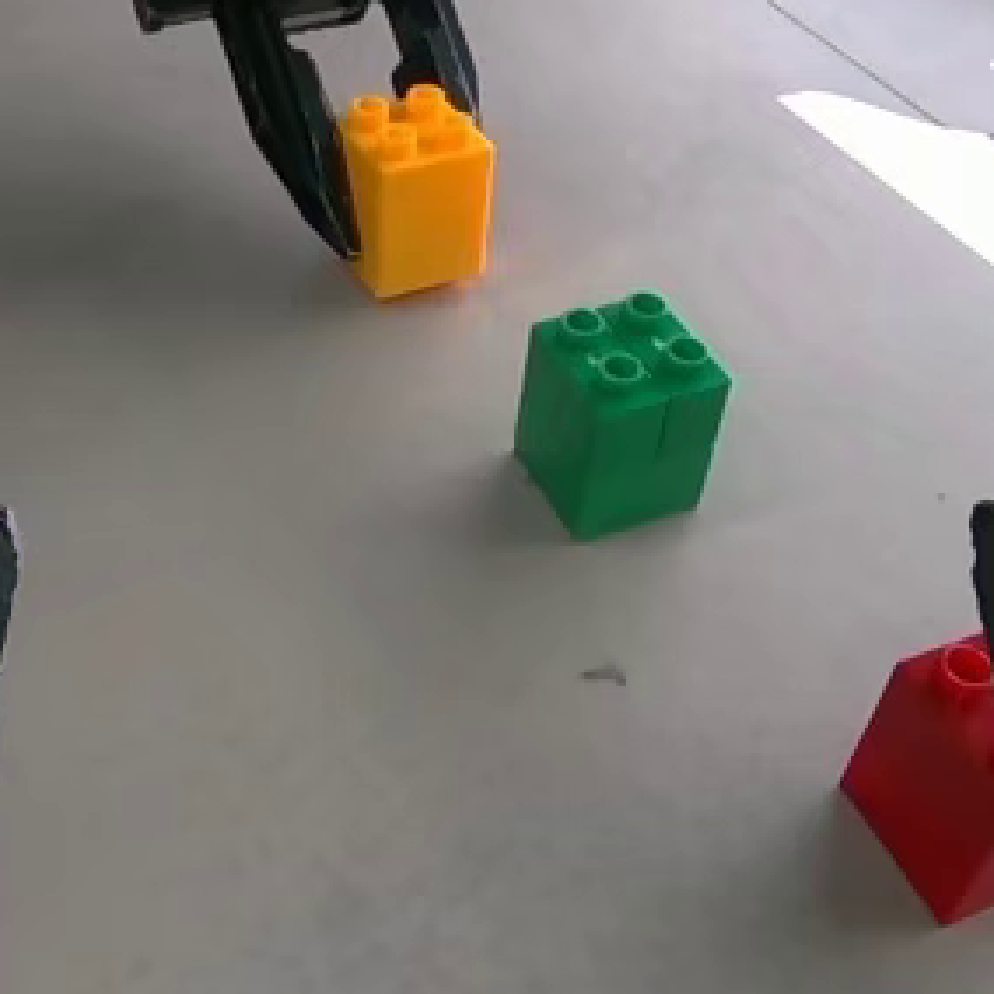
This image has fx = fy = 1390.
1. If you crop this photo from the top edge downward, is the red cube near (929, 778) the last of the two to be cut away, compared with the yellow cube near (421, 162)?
Yes.
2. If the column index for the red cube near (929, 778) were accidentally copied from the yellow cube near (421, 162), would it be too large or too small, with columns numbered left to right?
Too small.
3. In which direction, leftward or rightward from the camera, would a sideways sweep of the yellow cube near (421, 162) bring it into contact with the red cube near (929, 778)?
Rightward.
